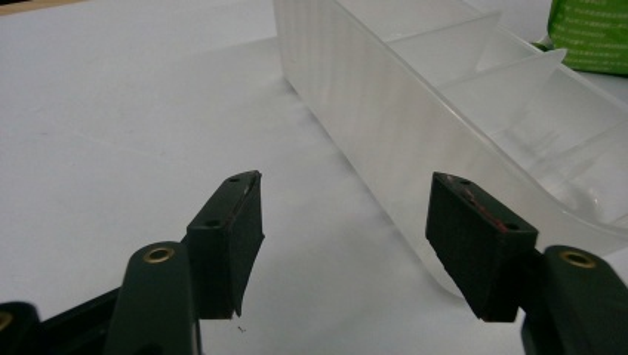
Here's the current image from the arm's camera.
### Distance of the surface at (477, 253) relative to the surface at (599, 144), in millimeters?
163 millimeters.

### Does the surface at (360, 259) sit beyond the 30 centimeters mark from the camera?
No.

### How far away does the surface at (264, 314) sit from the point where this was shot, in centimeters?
15.3 centimeters.

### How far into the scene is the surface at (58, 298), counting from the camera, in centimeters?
15.2 centimeters.

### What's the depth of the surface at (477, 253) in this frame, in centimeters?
7.6 centimeters.

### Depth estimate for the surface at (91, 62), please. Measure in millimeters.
257 millimeters.

